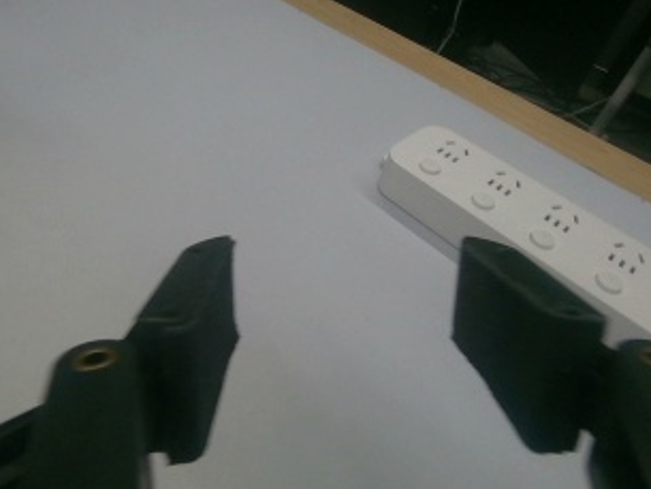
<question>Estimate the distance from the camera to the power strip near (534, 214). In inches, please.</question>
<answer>11.8</answer>
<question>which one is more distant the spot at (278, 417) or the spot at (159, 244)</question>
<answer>spot at (159, 244)</answer>
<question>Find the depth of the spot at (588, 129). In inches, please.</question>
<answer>66.8</answer>
